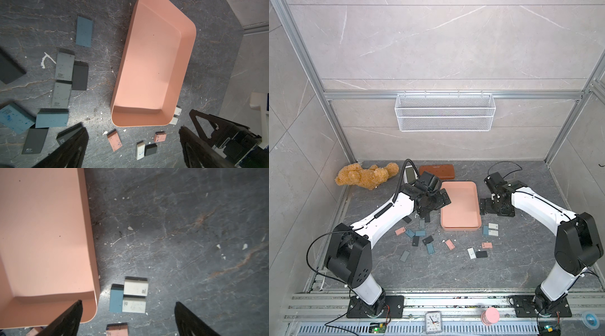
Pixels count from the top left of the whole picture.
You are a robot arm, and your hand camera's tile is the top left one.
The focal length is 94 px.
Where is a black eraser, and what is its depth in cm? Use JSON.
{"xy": [34, 141], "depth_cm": 16.1}
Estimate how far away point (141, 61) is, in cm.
23.5
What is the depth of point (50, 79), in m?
0.16
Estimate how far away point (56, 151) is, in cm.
6.5
